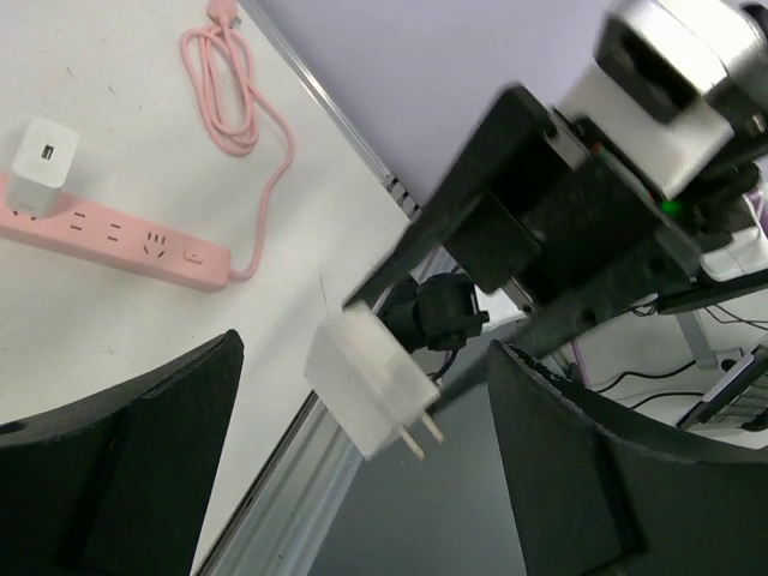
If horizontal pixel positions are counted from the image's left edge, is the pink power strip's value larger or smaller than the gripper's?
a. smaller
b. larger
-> a
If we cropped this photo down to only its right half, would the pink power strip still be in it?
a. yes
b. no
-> b
